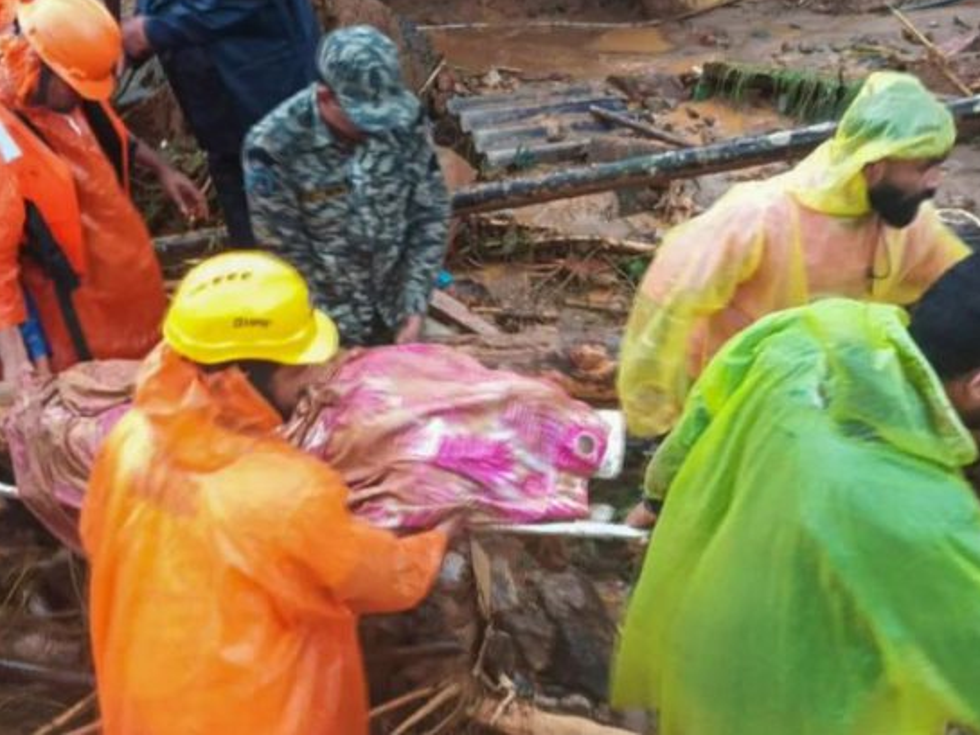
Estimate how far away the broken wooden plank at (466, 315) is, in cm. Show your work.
Edges: (433, 292), (499, 334)
True size ~ 28.8 cm
Apparent size = sqrt((499 - 433)**2 + (334 - 292)**2) = 78 px
Focal length ~ 1330 px
Distance = focal length * true size / apparent size = 1330 * 28.8 / 78 = 491.1 cm
